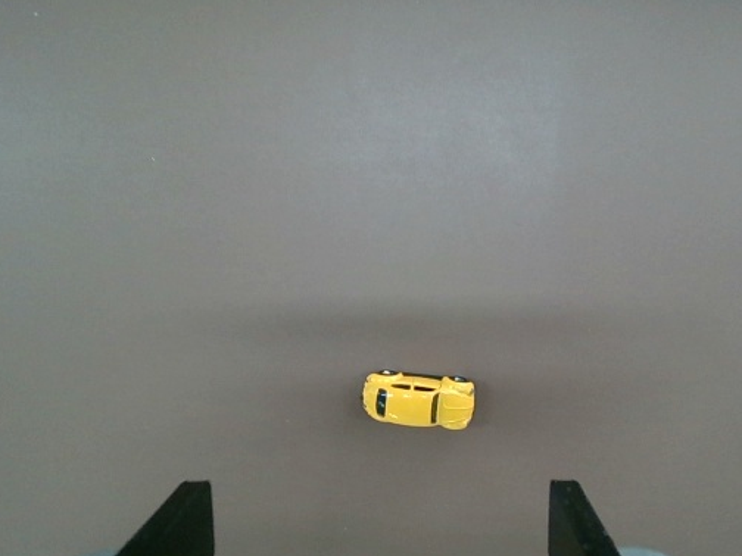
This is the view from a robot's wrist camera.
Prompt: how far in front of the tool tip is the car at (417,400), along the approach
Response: about 35.1cm

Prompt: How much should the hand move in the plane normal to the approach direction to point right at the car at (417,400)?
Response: 0.9cm right, 8.2cm down

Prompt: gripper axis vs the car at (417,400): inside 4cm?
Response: no

